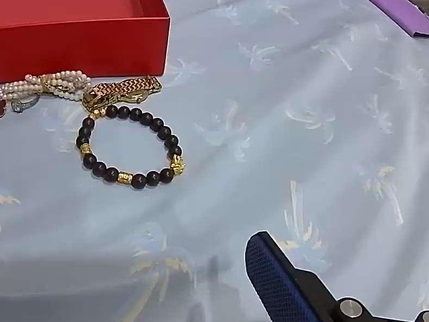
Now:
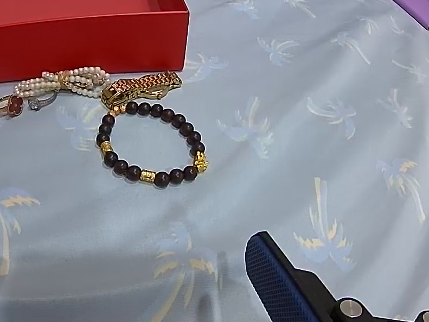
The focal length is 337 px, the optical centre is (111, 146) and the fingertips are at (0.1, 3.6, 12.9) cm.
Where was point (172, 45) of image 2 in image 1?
[153, 50]
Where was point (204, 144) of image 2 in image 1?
[181, 148]
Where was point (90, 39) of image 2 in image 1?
[73, 43]
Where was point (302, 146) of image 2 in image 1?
[279, 150]
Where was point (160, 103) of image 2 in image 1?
[139, 107]
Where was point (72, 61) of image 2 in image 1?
[55, 64]
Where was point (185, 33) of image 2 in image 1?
[165, 39]
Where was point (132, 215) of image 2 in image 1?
[109, 216]
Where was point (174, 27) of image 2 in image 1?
[155, 32]
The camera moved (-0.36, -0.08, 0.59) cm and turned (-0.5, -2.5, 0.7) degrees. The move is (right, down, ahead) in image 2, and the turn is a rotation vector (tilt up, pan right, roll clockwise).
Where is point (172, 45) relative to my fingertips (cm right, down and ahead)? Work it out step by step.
Same point in image 1: (153, 50)
Lens distortion: small
Corrected for the turn = (153, 50) rotated by (0.5, 2.5, -0.7) degrees = (167, 46)
Disparity in x = 167 - 172 = -5 px, too small to triangulate
Depth: about 22.7 cm
Right of the camera: about 4.3 cm
Down from the camera: about -7.1 cm
From the fingertips = (right, down, depth) - fingertips = (4.3, -7.1, 22.7) - (0.1, 3.6, 12.9) = (4.2, -10.7, 9.8) cm
Between the fingers? no
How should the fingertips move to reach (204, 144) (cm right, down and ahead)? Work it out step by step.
Same point in image 1: (181, 148)
Lens distortion: small
Corrected for the turn = (181, 148) rotated by (0.5, 2.5, -0.7) degrees = (196, 144)
Disparity in x = 196 - 204 = -8 px, too small to triangulate
Depth: about 19.7 cm
Right of the camera: about 5.6 cm
Down from the camera: about -0.1 cm
From the fingertips = (right, down, depth) - fingertips = (5.6, -0.1, 19.7) - (0.1, 3.6, 12.9) = (5.5, -3.7, 6.8) cm
Between the fingers? no
